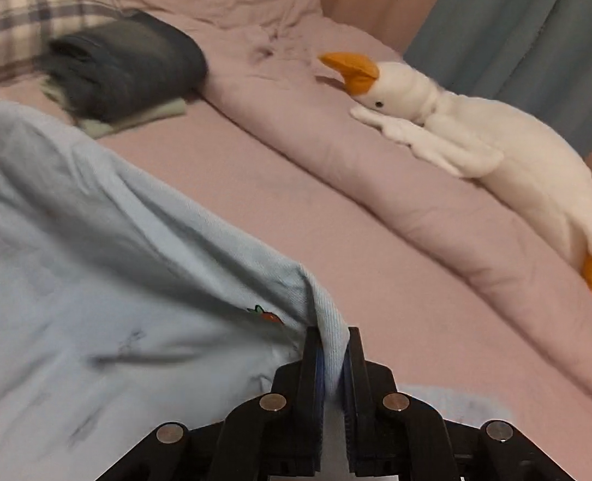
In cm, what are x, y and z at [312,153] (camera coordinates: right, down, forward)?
(2.3, -12.6, 47.9)

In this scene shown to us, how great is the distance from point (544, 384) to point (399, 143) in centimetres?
44.2

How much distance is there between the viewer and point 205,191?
0.39 meters

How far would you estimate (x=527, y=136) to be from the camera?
50.4cm

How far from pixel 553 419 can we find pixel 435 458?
444 mm

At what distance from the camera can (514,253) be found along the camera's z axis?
1.377 feet

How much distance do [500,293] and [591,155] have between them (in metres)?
0.90

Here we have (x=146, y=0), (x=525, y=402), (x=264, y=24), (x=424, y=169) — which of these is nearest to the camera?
(x=525, y=402)

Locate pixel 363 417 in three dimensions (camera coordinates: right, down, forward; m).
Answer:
(0.015, 0.042, 0.071)

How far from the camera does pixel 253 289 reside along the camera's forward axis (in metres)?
0.14

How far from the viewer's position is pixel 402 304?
0.37 metres

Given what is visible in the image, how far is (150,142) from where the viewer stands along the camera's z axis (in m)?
0.42

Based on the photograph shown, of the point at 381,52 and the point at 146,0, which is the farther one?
the point at 381,52

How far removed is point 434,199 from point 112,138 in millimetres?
460

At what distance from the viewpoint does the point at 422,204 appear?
17.39 inches

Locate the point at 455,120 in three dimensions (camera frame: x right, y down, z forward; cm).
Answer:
(31.3, -24.4, 59.0)

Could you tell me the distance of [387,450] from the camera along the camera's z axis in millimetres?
61

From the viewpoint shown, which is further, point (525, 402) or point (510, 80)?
point (510, 80)

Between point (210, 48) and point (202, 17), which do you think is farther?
point (202, 17)

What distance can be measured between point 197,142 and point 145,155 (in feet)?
0.27

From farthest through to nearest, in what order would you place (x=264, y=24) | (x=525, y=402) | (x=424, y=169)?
(x=264, y=24) > (x=424, y=169) > (x=525, y=402)

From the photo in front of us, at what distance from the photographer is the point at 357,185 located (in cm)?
46.4

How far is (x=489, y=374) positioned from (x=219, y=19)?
91.8cm
